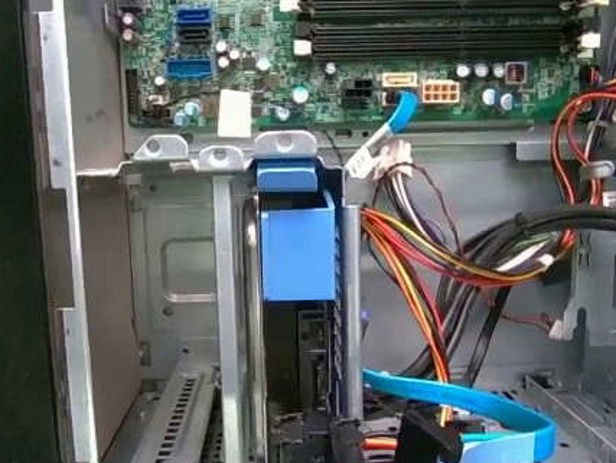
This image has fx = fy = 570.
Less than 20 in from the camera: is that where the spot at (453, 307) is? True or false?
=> True
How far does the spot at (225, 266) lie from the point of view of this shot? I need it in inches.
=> 6.5 in
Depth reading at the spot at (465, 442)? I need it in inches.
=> 5.5 in
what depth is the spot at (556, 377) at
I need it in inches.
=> 13.4 in
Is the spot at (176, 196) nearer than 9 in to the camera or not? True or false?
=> False
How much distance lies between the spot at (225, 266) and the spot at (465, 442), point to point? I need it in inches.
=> 3.1 in
